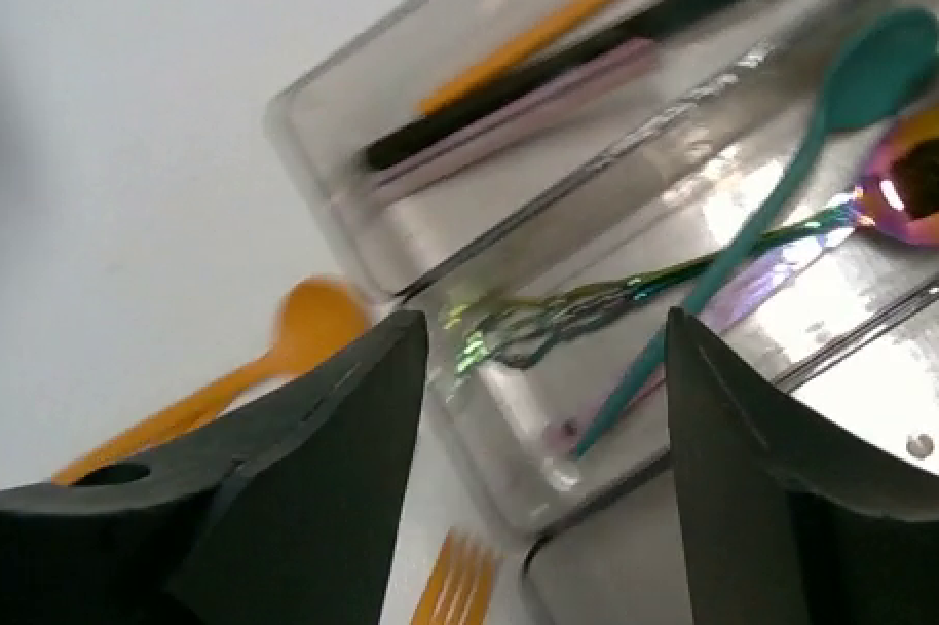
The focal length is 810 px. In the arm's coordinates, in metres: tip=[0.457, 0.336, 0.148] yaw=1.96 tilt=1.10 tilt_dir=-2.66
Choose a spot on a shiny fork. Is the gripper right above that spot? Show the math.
Shiny fork: pixel (451, 609)
Where the gripper would land: (629, 368)
Offset right in the picture: about -0.062 m
Offset up in the picture: about -0.083 m
Picture right, in the arm's axes = (cos(yaw), sin(yaw)) = (cos(1.96), sin(1.96)) = (-0.379, 0.925)
Picture up, in the arm's axes = (-sin(yaw), cos(yaw)) = (-0.925, -0.379)
Move = offset right * picture right + offset up * picture up = -0.062 * (-0.379, 0.925) + (-0.083) * (-0.925, -0.379) = (0.100, -0.026) m
New position = tip + move = (0.457, 0.336) + (0.100, -0.026) = (0.557, 0.310) m
Length of the move = sqrt(0.100^2 + (-0.026)^2) = 0.103 m
Lined up (within 0.02 m)? 0.103 >= 0.02, so no
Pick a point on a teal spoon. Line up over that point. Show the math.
Teal spoon: pixel (886, 64)
Where the gripper would land: (629, 368)
Offset right in the picture: about 0.085 m
Offset up in the picture: about 0.092 m
Picture right, in the arm's axes = (cos(yaw), sin(yaw)) = (cos(1.96), sin(1.96)) = (-0.379, 0.925)
Picture up, in the arm's axes = (-sin(yaw), cos(yaw)) = (-0.925, -0.379)
Move = offset right * picture right + offset up * picture up = 0.085 * (-0.379, 0.925) + 0.092 * (-0.925, -0.379) = (-0.117, 0.044) m
New position = tip + move = (0.457, 0.336) + (-0.117, 0.044) = (0.340, 0.380) m
Length of the move = sqrt((-0.117)^2 + 0.044^2) = 0.125 m
Lined up before moving (within 0.02 m)? 0.125 >= 0.02, so no
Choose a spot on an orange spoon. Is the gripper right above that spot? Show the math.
Orange spoon: pixel (319, 317)
Where the gripper would land: (629, 368)
Offset right in the picture: about -0.114 m
Offset up in the picture: about 0.018 m
Picture right, in the arm's axes = (cos(yaw), sin(yaw)) = (cos(1.96), sin(1.96)) = (-0.379, 0.925)
Picture up, in the arm's axes = (-sin(yaw), cos(yaw)) = (-0.925, -0.379)
Move = offset right * picture right + offset up * picture up = -0.114 * (-0.379, 0.925) + 0.018 * (-0.925, -0.379) = (0.027, -0.112) m
New position = tip + move = (0.457, 0.336) + (0.027, -0.112) = (0.484, 0.224) m
Length of the move = sqrt(0.027^2 + (-0.112)^2) = 0.115 m
Lined up (within 0.02 m)? 0.115 >= 0.02, so no
